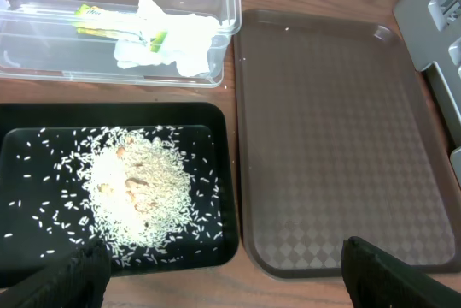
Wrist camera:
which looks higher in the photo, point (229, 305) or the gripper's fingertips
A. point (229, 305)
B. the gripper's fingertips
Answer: B. the gripper's fingertips
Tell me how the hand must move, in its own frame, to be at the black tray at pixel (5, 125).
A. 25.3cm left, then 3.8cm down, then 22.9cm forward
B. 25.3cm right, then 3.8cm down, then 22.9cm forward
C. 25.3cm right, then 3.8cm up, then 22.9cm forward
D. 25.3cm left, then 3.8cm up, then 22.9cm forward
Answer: A. 25.3cm left, then 3.8cm down, then 22.9cm forward
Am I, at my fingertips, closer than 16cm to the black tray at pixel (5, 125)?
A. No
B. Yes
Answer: A. No
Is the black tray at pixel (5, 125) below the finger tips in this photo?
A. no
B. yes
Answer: A. no
